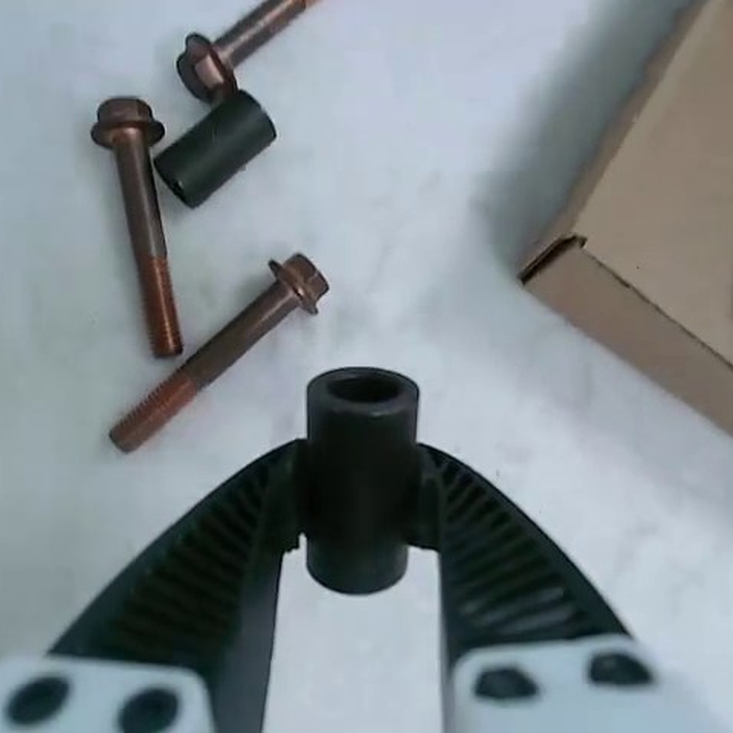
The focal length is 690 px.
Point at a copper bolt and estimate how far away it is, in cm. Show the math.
Position in the image: (301, 286)
Edges: (155, 433), (313, 266)
Span in the image = √((313 - 155)² + (433 - 266)²) = 230 px
True span ≈ 6.6 cm
Distance = focal length × true span / span in the image = 690 × 6.6 / 230 = 19.8 cm
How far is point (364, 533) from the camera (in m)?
0.121
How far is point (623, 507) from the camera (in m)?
0.214
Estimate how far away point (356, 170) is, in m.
0.221
